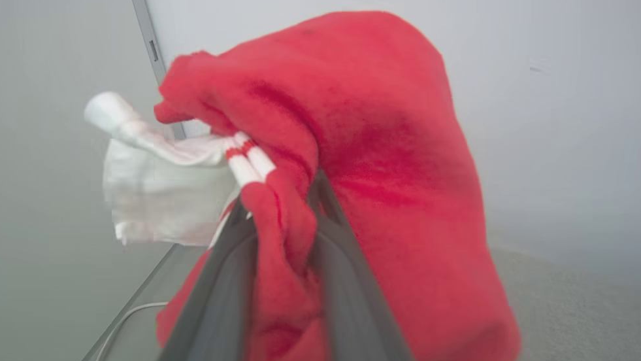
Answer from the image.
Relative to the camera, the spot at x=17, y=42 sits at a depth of 346 mm.
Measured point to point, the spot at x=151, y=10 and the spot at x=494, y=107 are 607 mm apart.
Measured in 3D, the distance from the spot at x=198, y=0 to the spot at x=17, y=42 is 271 mm.
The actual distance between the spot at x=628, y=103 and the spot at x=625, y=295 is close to 216 mm.
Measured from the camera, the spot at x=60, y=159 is 440 mm away.
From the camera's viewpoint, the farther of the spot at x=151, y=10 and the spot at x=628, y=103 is the spot at x=151, y=10.
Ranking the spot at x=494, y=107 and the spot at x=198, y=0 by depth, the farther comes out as the spot at x=198, y=0.
